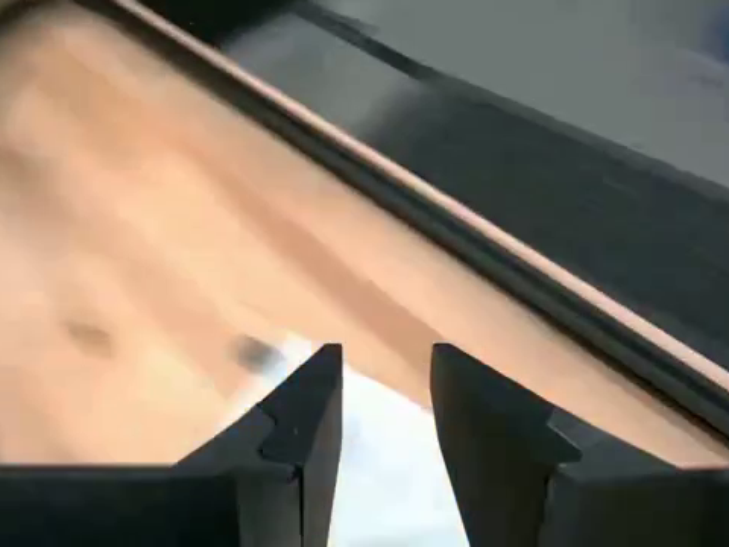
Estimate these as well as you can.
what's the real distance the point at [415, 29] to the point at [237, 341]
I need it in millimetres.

1708

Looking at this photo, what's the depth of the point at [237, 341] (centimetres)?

32.8

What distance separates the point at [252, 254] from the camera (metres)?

0.363

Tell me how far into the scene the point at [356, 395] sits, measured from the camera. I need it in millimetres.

307

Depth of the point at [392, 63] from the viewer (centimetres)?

165.0

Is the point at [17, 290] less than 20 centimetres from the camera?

No

